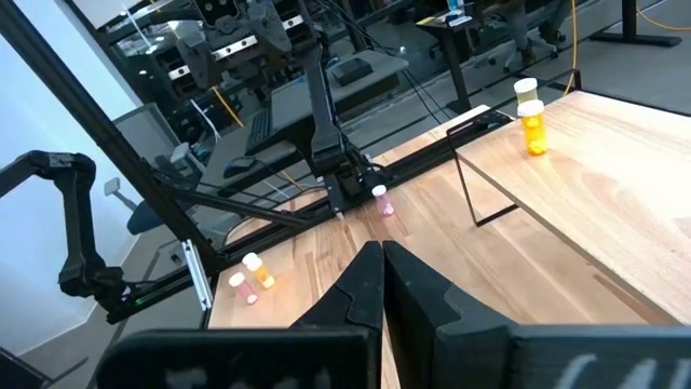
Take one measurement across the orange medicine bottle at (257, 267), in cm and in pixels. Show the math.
Real size ≈ 7.7 cm
Opposite edges: (246, 255), (272, 284)
Size in pixels = √((272 - 246)² + (284 - 255)²) = 39 px
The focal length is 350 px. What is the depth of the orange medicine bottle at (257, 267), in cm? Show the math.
Distance from the camera = focal length × real size / size in pixels = 350 × 7.7 / 39 = 69.1 cm
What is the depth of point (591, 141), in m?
0.40
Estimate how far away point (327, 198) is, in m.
0.83
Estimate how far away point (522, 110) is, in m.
0.41
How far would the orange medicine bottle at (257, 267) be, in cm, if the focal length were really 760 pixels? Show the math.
Distance from the camera = focal length × real size / size in pixels = 760 × 7.7 / 39 = 150.1 cm
